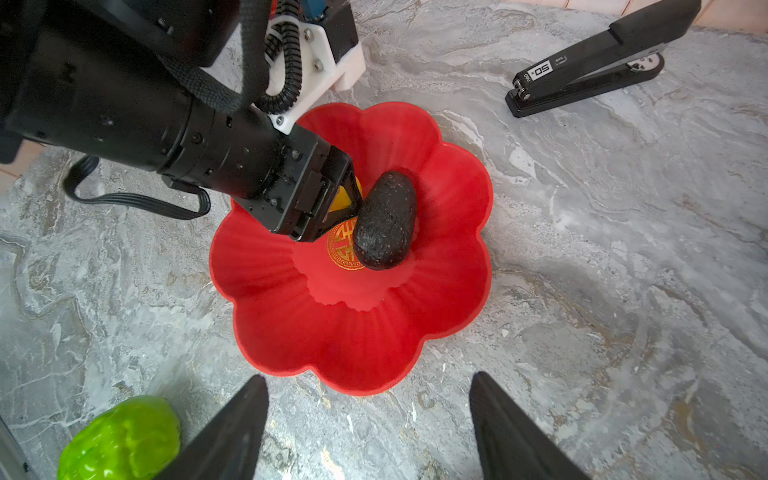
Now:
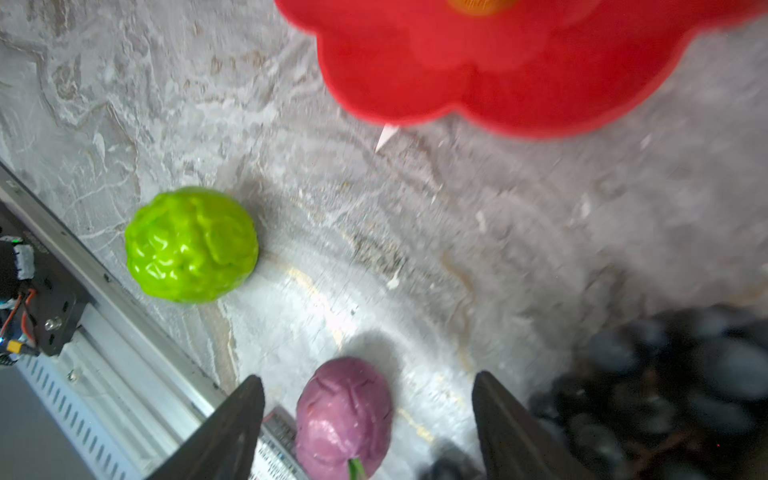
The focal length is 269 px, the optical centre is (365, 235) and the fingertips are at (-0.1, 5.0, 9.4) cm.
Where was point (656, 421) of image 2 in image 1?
out of view
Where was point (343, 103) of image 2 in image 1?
[245, 355]
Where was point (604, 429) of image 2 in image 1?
out of view
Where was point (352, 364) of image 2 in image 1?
out of view
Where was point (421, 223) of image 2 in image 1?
[309, 423]
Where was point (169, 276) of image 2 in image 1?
out of view
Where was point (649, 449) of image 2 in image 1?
out of view
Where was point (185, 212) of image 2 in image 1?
[116, 437]
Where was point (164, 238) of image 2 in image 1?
[93, 466]
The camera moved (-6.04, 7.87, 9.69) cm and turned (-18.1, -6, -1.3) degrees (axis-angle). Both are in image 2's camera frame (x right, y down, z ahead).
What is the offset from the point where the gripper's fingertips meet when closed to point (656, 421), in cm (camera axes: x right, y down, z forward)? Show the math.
Match in image 1: out of view, so can't triangulate
Estimated depth ≈ 10.2 cm
Right of the camera ≈ 11.1 cm
Down from the camera ≈ 6.6 cm
Offset = (right, down, depth) - fingertips = (11.1, 6.6, 10.2) - (-0.1, 5.0, 9.4) = (11.2, 1.6, 0.8) cm
Between the fingers? no
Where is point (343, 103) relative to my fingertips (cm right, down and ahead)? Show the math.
Match in image 1: (245, 355)
Lens distortion: small, but non-square pixels can throw off triangulation
Estimated depth ≈ 13.9 cm
Right of the camera ≈ -1.2 cm
Down from the camera ≈ -6.4 cm
Offset = (right, down, depth) - fingertips = (-1.2, -6.4, 13.9) - (-0.1, 5.0, 9.4) = (-1.1, -11.4, 4.5) cm
Between the fingers? no
